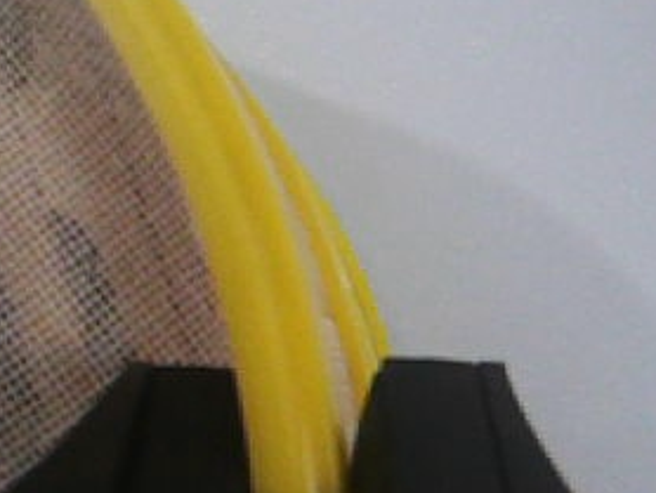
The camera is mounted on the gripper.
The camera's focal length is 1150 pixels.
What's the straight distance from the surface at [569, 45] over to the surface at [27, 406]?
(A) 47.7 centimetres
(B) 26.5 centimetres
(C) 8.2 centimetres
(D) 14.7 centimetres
(D) 14.7 centimetres

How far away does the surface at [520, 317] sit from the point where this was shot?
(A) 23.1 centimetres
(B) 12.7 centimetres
(A) 23.1 centimetres

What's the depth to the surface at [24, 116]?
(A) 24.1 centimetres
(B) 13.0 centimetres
(B) 13.0 centimetres

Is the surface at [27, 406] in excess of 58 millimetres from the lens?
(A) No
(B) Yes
(B) Yes

